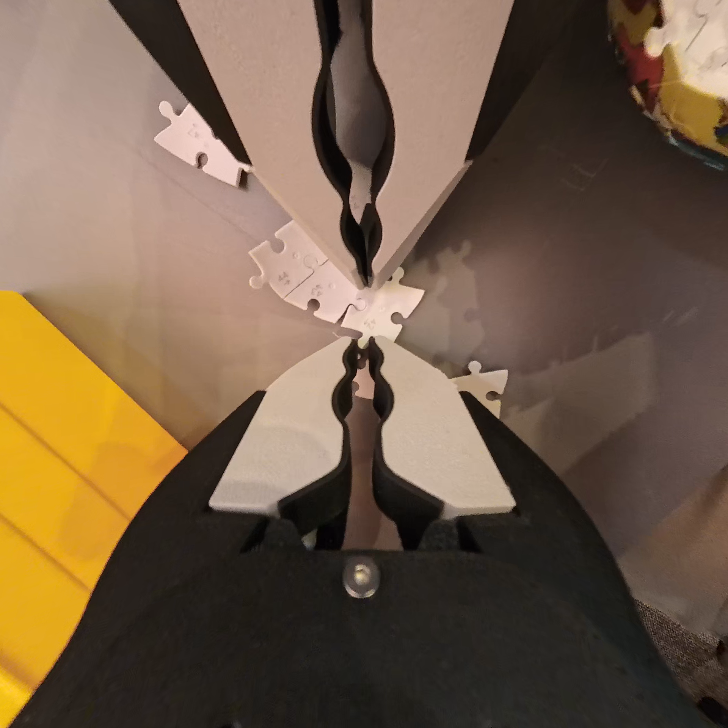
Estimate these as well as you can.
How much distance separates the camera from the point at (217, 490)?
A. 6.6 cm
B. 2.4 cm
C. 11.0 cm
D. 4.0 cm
A
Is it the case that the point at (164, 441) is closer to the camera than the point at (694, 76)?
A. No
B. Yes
A
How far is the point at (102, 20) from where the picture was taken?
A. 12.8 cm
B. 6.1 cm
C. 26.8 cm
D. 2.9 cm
A
